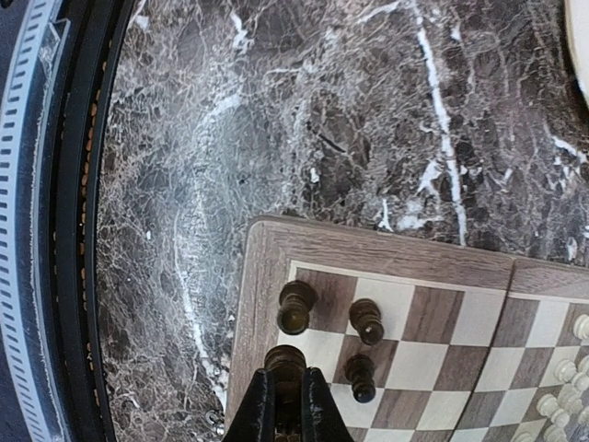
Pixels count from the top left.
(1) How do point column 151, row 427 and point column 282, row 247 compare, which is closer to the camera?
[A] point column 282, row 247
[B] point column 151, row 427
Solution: [A] point column 282, row 247
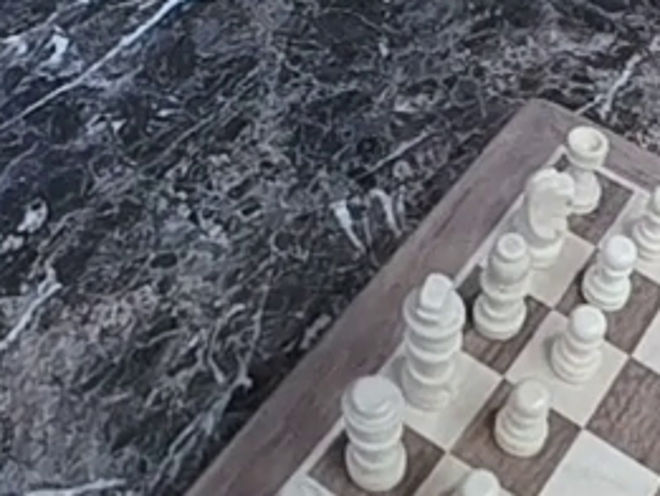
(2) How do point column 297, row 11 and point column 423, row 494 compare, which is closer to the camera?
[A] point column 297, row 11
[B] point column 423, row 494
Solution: [B] point column 423, row 494
